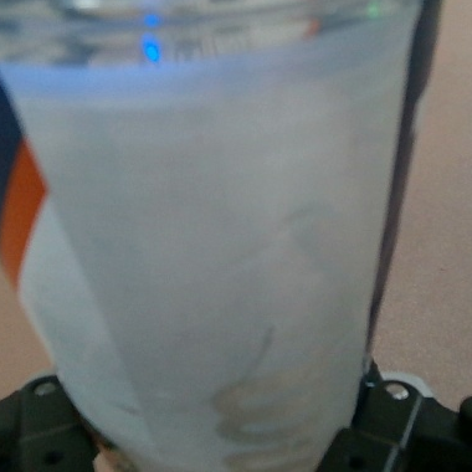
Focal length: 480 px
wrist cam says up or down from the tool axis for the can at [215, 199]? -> up
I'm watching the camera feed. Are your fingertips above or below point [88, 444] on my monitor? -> above
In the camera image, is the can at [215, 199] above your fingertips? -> yes
